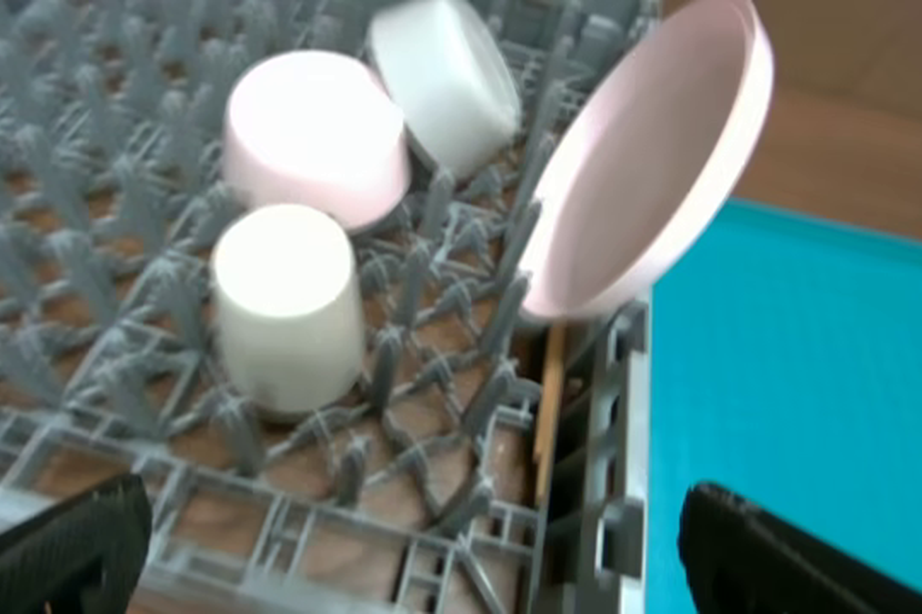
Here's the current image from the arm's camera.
Q: How far are the gripper fingertips from the plate at [641, 171]?
A: 283 millimeters
